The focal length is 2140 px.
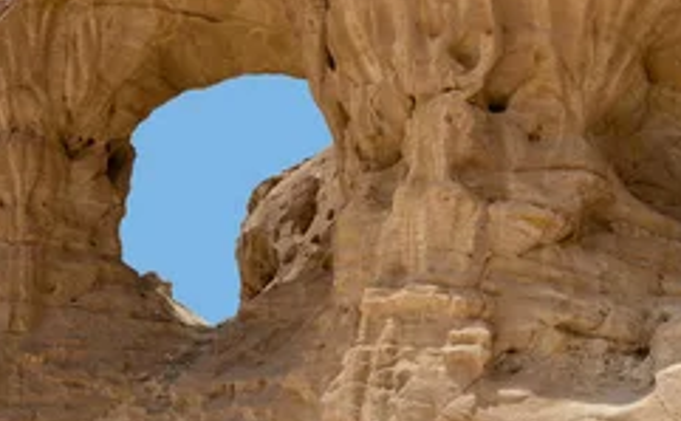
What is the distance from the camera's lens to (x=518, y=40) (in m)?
14.2

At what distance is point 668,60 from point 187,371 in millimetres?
4317

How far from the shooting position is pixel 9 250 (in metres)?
16.5

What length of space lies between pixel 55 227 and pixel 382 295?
3826 mm

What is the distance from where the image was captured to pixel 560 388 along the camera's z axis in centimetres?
1320

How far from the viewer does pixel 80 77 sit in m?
16.7

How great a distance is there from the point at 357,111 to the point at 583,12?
1.83m

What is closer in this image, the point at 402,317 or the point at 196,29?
the point at 402,317

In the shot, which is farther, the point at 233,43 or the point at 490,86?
the point at 233,43

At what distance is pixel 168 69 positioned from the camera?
56.6 ft

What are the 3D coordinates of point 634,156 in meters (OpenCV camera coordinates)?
(1.97, -0.36, 14.40)

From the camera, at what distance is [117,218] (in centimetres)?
1719

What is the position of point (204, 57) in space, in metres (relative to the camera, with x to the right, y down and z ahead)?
(-1.09, -1.23, 17.23)

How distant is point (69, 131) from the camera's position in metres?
16.9

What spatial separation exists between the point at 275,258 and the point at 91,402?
137 inches

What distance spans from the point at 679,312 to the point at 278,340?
3.45 metres

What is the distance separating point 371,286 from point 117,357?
3126mm

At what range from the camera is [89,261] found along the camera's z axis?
1684 cm

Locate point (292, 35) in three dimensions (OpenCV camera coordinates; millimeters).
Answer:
(-376, -1371, 16727)

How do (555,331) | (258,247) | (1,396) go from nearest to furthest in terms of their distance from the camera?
(555,331) < (1,396) < (258,247)

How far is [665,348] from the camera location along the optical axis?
43.0 ft

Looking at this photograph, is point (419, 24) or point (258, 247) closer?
point (419, 24)

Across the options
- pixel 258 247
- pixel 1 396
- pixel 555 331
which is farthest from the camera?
pixel 258 247
